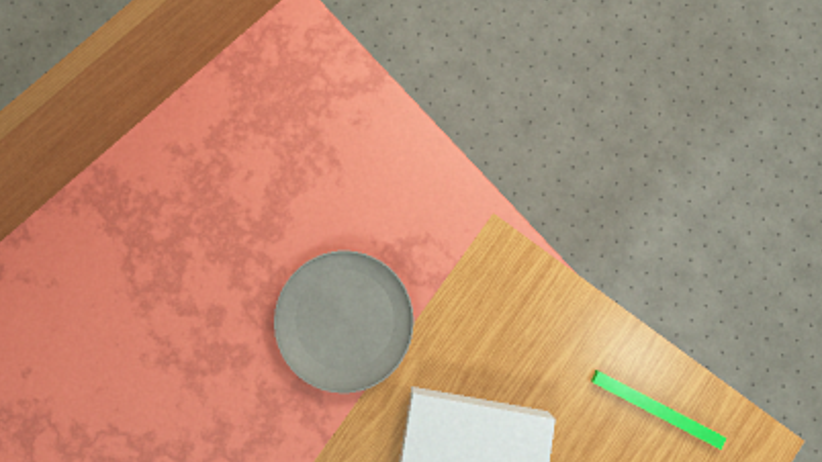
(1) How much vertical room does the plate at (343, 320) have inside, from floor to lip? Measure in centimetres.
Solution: 1.1
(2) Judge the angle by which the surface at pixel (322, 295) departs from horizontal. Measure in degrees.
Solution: 0
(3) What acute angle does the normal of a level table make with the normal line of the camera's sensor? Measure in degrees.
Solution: 3
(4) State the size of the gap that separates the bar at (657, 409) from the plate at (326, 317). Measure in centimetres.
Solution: 19.4
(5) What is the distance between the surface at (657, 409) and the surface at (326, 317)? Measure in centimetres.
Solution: 35.5
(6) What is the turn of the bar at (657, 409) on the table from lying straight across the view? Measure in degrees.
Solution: 27
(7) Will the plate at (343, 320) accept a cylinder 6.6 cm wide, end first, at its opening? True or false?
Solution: true
